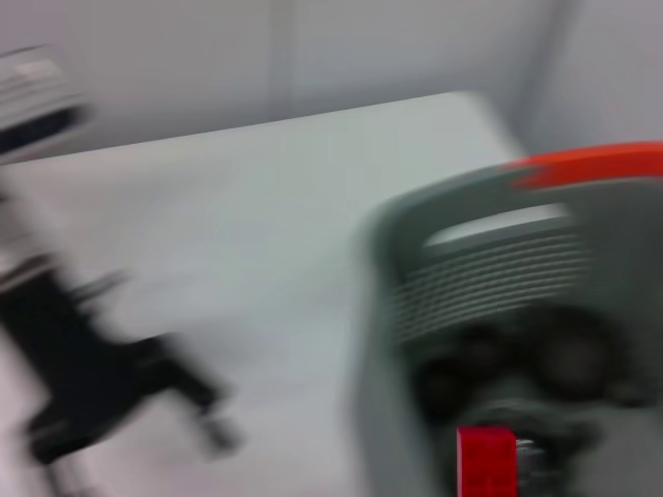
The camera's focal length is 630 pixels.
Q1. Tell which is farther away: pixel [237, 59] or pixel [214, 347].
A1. Pixel [237, 59].

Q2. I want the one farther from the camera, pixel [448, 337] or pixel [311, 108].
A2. Pixel [311, 108].

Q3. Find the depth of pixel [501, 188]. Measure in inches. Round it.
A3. 15 inches.

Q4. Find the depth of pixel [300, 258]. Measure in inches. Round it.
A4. 23 inches.

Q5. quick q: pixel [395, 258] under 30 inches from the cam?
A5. Yes.

